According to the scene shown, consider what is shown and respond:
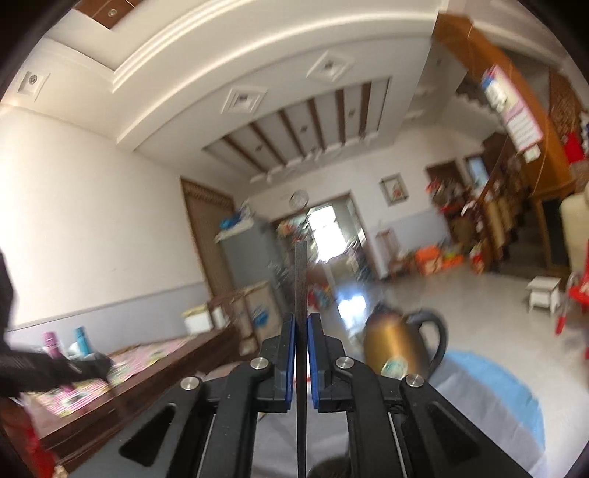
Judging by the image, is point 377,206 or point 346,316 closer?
point 346,316

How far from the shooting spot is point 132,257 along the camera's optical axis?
5.248 feet

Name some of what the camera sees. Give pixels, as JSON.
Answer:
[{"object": "dark straight utensil", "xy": [301, 272]}]

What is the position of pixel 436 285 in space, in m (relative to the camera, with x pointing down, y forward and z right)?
(0.386, 2.886, 2.044)

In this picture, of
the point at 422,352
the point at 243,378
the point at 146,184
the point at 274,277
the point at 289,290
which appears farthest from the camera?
the point at 289,290

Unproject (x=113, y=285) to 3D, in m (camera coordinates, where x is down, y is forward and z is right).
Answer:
(0.201, 1.319, -1.442)

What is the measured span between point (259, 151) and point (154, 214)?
1961mm

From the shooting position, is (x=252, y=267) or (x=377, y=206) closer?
(x=252, y=267)

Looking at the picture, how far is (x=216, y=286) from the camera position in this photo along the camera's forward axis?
9.095 feet

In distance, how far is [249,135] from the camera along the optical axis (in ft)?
8.823

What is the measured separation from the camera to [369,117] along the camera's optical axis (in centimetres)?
304.9

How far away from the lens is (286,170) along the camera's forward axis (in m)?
4.158

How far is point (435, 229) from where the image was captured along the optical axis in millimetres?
4179

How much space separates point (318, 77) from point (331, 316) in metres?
3.330

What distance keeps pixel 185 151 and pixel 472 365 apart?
123.04 inches

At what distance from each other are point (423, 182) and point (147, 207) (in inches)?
196.81

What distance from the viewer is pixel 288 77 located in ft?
5.671

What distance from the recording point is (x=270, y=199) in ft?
15.900
